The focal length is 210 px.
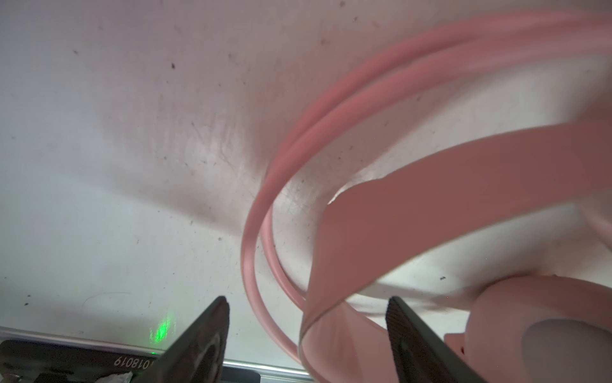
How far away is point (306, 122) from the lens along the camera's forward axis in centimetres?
8.6

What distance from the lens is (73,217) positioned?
0.350ft

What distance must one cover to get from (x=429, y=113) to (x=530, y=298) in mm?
130

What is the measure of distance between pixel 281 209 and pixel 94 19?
9.1 cm

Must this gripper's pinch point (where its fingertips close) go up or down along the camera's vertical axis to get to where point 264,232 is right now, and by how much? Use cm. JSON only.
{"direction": "up", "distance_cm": 2.9}

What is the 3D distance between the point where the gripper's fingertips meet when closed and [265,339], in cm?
10.7

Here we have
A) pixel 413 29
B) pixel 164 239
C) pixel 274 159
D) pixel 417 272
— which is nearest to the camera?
pixel 413 29

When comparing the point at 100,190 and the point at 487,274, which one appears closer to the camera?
the point at 100,190

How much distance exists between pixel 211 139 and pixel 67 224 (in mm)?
92

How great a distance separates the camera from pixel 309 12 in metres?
0.069

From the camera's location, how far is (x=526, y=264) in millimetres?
138

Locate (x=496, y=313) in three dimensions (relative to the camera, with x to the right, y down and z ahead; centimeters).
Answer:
(11.4, 7.1, 12.9)

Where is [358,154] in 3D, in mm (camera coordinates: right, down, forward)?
(23, -14, 95)

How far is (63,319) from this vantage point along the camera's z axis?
0.151 meters

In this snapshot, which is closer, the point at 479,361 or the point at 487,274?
the point at 479,361

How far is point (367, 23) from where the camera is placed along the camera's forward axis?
0.233 feet

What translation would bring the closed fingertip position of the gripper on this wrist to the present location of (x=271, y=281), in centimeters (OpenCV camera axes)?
(-2.2, 0.5, 4.3)

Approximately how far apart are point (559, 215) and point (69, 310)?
1.012 ft

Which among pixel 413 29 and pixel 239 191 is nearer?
pixel 413 29

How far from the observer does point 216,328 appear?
88 millimetres

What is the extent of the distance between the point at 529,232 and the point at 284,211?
0.464 feet

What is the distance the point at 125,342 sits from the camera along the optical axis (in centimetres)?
16.9

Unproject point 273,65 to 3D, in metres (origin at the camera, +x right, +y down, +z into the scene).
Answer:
(-0.012, -0.041, 0.076)

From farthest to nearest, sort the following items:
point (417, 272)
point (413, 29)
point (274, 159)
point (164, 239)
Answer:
1. point (417, 272)
2. point (164, 239)
3. point (274, 159)
4. point (413, 29)

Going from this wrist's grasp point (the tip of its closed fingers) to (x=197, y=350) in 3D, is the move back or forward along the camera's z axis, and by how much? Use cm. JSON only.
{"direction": "back", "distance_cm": 1.7}

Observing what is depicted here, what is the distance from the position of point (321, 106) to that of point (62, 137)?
105mm

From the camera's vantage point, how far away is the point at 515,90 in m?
0.084
